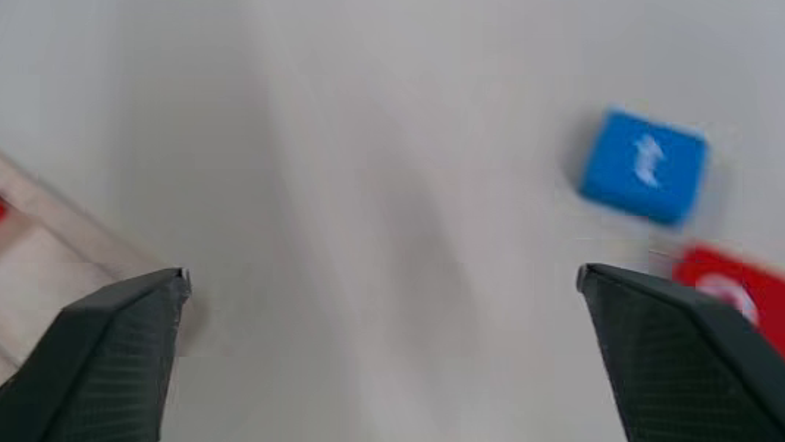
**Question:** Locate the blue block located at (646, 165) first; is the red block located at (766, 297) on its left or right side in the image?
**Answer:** Right

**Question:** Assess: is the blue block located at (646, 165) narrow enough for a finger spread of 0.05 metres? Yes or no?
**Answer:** Yes

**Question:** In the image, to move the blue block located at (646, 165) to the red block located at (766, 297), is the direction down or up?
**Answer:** Down

